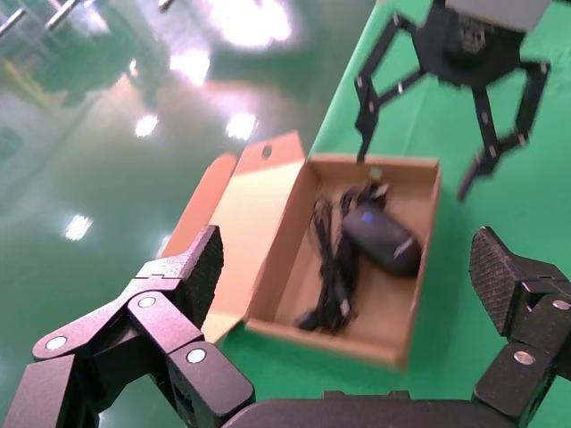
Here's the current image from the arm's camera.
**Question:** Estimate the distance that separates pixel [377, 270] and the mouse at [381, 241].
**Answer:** 43 millimeters

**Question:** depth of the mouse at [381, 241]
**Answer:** 441 millimeters

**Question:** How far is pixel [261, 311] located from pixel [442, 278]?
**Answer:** 220 millimeters

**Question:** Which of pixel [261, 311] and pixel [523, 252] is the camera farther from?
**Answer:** pixel [261, 311]

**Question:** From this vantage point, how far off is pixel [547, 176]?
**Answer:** 438 millimeters

